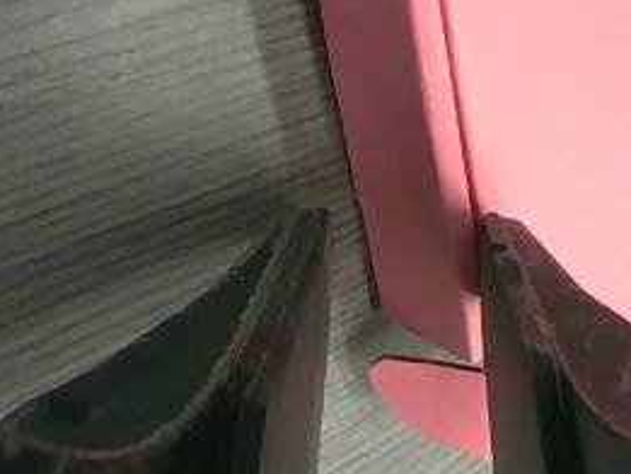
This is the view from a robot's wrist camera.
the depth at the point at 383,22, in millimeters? Around 135 mm.
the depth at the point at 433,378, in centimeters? Around 16.9 cm.
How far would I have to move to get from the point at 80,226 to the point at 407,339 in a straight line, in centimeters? Around 7.1 cm.
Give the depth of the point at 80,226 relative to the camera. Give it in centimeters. Around 13.6 cm.
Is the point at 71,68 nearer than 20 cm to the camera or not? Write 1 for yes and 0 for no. 1
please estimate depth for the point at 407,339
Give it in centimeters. Around 18.3 cm.
